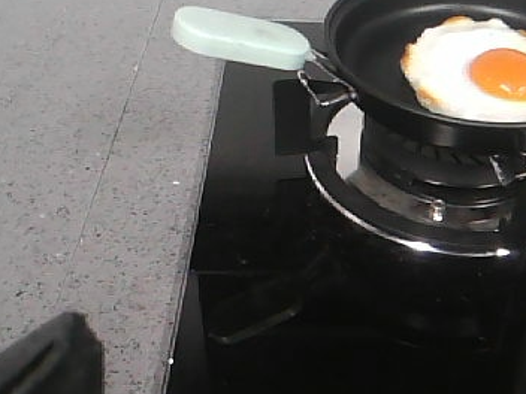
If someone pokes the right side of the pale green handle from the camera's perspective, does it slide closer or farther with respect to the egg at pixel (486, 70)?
farther
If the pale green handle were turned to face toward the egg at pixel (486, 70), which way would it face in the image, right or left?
right
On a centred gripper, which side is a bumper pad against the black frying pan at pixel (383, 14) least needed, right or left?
left
